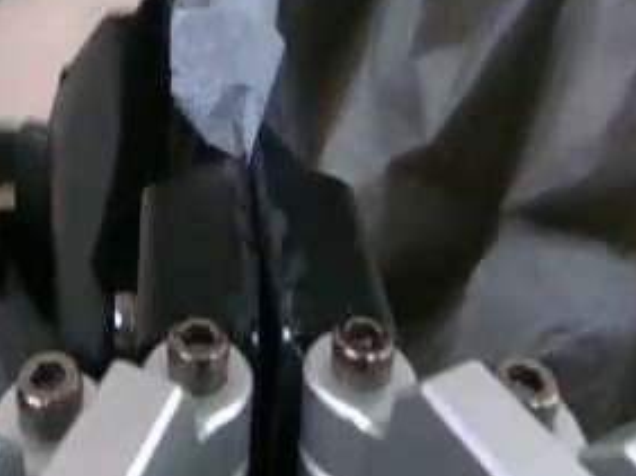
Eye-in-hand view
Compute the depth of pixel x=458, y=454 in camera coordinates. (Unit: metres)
approximately 0.080 m
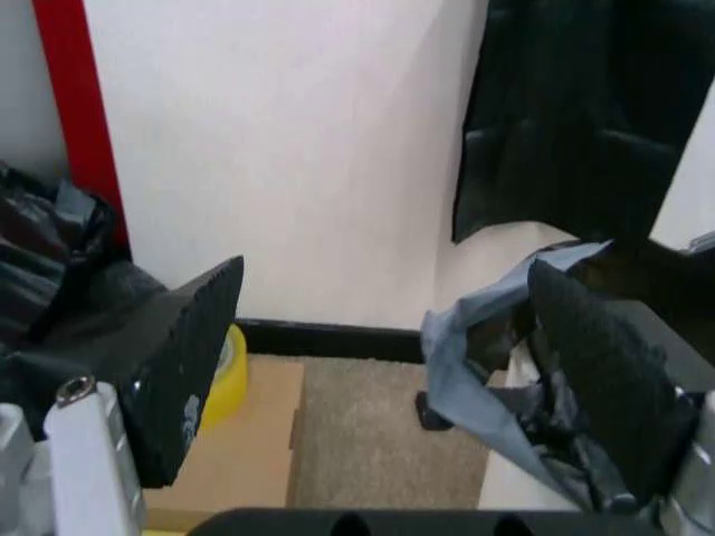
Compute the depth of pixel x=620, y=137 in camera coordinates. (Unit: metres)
approximately 0.461 m
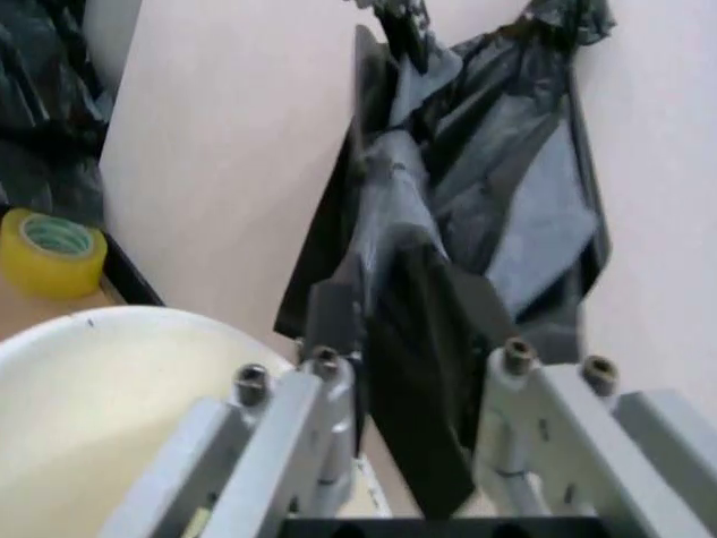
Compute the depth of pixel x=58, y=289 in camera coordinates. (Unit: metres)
approximately 0.503 m
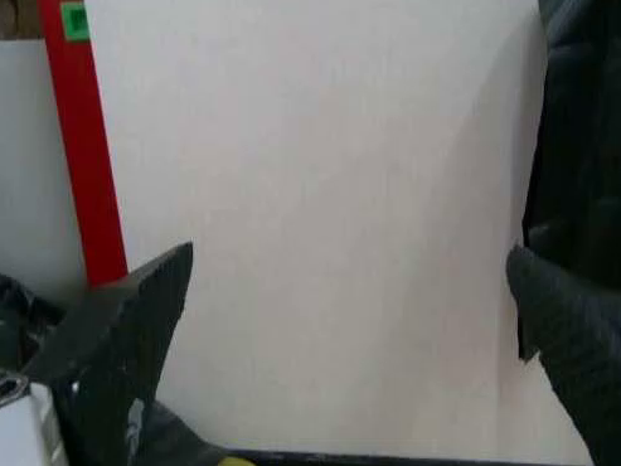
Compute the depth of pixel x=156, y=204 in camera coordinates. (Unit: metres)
approximately 0.516 m
